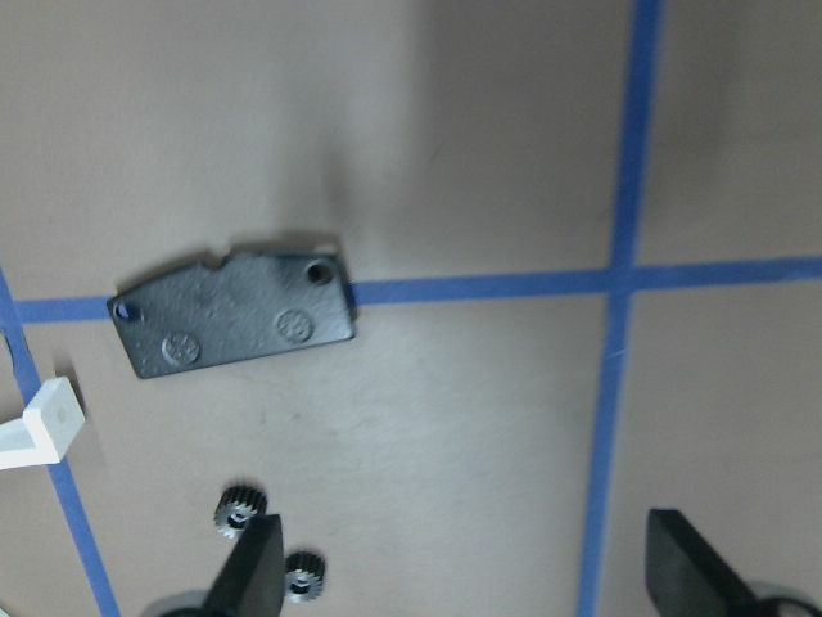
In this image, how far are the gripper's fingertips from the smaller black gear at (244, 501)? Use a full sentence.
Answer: The Euclidean distance from the gripper fingertips to the smaller black gear at (244, 501) is 13.2 centimeters.
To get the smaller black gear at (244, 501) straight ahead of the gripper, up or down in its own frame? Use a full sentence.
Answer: In gripper coordinates, pointing straight at the smaller black gear at (244, 501) requires the gripper to move down.
